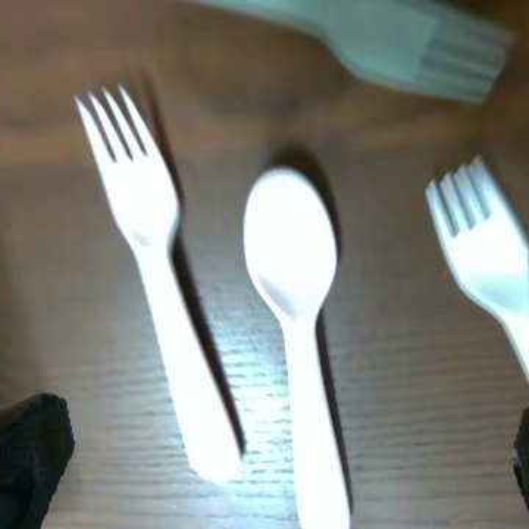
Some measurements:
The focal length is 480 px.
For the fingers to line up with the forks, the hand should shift 0.052 metres to the left.
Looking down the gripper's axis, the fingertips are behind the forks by 0.096 metres.
